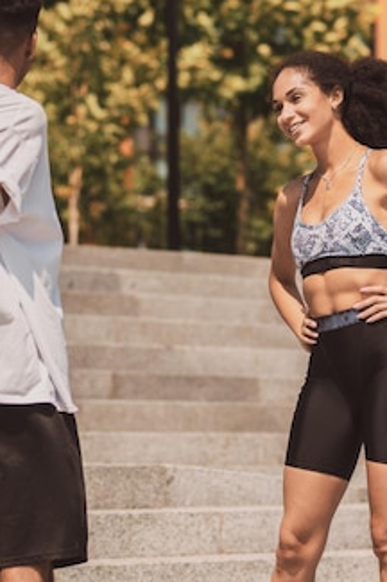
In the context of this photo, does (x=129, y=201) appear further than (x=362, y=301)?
Yes

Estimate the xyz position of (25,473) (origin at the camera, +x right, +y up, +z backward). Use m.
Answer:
(-0.42, -0.46, -4.83)

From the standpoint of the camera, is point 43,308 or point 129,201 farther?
point 129,201

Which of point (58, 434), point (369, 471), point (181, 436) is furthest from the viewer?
point (181, 436)

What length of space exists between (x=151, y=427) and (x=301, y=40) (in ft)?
60.3

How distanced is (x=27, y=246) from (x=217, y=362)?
9.24 m

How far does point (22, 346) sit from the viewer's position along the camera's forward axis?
4.88m

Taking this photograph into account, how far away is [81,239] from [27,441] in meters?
29.1

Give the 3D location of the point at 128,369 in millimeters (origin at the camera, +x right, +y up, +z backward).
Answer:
(-461, -555, -13539)

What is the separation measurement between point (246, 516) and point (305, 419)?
253 centimetres

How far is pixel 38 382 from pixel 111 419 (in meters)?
7.27

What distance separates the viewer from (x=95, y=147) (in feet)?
96.3

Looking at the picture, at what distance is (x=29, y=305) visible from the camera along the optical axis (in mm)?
4911

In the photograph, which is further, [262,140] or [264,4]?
[262,140]

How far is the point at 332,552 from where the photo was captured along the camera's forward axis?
893 centimetres

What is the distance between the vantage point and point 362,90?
6.41m

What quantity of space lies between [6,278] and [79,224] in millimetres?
27295

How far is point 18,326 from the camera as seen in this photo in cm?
489

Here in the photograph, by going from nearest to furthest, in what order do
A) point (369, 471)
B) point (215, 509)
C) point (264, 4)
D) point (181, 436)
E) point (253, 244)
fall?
1. point (369, 471)
2. point (215, 509)
3. point (181, 436)
4. point (264, 4)
5. point (253, 244)

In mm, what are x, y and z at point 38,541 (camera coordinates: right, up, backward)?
(-389, -630, -4808)

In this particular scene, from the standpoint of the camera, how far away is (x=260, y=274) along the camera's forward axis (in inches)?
724

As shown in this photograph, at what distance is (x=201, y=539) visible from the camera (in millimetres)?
8523

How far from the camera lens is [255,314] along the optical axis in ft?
53.5
